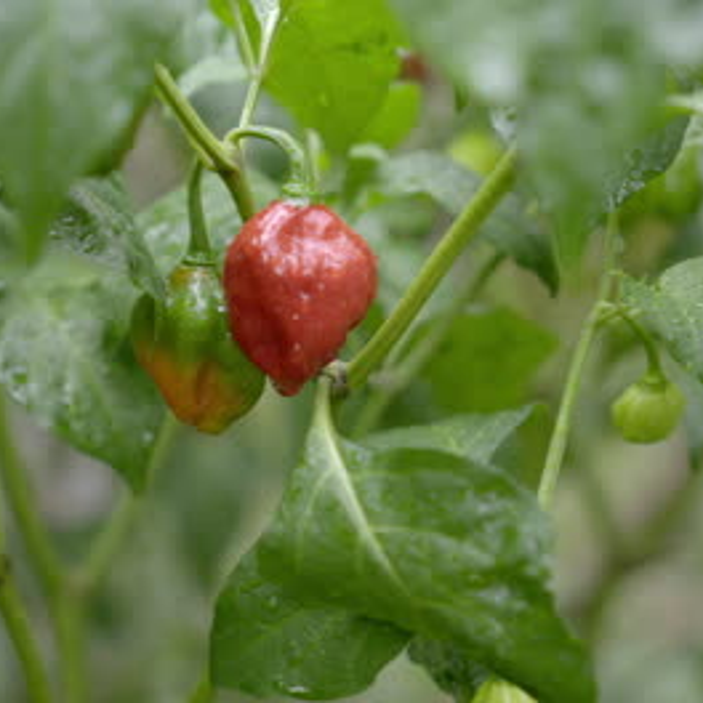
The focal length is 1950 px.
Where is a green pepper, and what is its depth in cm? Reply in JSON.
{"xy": [195, 339], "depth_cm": 44.5}
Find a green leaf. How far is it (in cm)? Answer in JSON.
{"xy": [78, 360], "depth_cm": 49.9}
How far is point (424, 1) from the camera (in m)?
0.329
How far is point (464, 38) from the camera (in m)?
0.325
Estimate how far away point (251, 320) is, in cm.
43.5
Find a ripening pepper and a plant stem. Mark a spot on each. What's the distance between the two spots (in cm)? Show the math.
Ripening pepper: at (296, 288), depth ≈ 42.6 cm
Plant stem: at (576, 374), depth ≈ 46.1 cm
Difference in the image plane ≈ 6.8 cm
Depth difference = 46.1 − 42.6 = 3.5 cm
Distance = √(difference in the image plane² + depth difference²) = √(6.8² + 3.5²) = 7.6 cm
